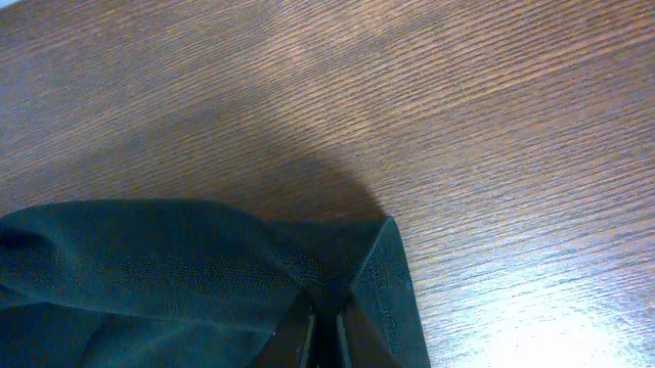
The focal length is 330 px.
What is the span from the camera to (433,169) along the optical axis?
0.174 meters

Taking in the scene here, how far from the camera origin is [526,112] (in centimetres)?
16.7

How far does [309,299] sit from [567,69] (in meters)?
0.172

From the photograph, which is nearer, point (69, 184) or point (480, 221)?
point (480, 221)

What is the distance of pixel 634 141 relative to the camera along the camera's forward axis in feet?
0.528

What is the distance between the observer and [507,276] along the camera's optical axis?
0.170 metres

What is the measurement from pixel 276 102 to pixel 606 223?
0.180m

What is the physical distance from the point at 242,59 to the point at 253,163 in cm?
5.8

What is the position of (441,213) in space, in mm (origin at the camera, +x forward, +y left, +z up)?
(174, -61, -16)

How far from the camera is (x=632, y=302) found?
16.3 cm

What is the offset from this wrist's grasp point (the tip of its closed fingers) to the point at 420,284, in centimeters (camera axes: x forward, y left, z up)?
(8.1, -5.1, -1.9)

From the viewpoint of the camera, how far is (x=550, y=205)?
0.546 ft

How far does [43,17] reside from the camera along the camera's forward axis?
20.0 cm

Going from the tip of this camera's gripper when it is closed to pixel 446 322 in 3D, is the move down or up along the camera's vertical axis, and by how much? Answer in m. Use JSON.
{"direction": "down", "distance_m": 0.039}

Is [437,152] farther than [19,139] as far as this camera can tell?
No

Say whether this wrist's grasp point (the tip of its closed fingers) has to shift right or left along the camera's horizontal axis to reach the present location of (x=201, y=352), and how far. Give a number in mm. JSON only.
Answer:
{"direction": "left", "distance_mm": 73}

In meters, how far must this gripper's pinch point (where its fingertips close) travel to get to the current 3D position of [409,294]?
0.096

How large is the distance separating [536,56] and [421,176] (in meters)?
0.083

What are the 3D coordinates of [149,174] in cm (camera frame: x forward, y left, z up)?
(19.4, 10.3, 0.5)

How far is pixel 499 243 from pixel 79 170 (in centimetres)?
24.5

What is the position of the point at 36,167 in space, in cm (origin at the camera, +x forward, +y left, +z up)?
(20.4, 17.9, 1.0)

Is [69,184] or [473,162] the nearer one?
[473,162]

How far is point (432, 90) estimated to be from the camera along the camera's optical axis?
0.173 metres

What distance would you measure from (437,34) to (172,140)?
0.158 m

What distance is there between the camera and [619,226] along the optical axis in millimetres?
163
